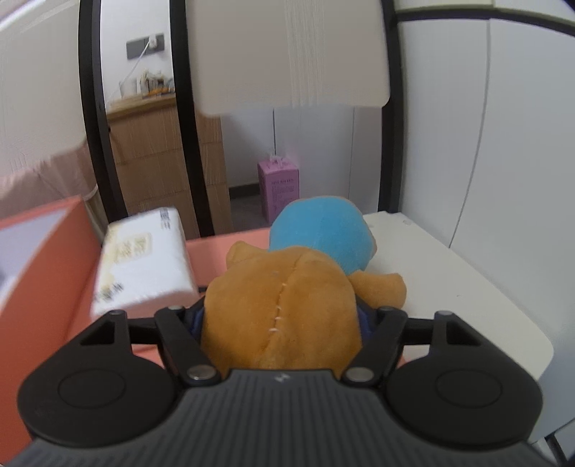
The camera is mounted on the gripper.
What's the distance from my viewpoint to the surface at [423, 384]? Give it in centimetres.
The depth is 4.7 cm.
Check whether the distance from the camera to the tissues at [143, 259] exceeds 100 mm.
yes
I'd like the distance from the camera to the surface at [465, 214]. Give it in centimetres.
It's about 31.3 cm away.
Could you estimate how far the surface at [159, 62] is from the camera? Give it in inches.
35.5 in, roughly.
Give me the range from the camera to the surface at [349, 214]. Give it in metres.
Somewhere near 0.231 m.
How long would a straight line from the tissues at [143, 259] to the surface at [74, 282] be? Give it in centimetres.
About 13.1 cm.
